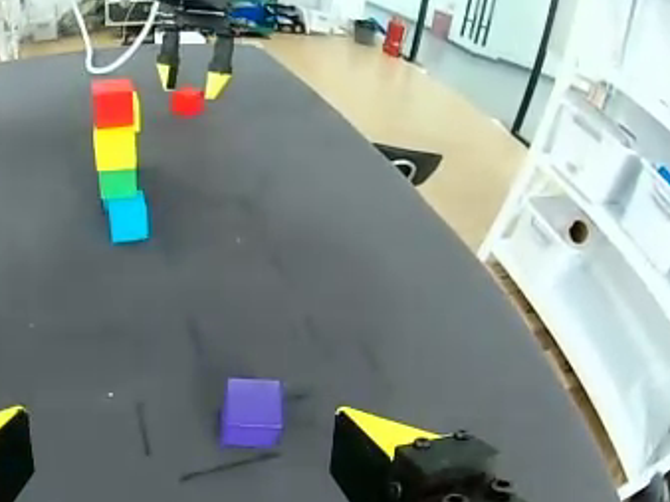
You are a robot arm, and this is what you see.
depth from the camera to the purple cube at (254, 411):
0.7 feet
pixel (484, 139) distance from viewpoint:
9.5 feet
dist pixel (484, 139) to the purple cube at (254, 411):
10.1 feet
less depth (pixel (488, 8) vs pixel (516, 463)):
pixel (516, 463)
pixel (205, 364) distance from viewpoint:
0.8 feet
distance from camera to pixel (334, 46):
12.5 feet
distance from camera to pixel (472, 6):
11.0 feet
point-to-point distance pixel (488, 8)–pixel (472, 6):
0.6 feet
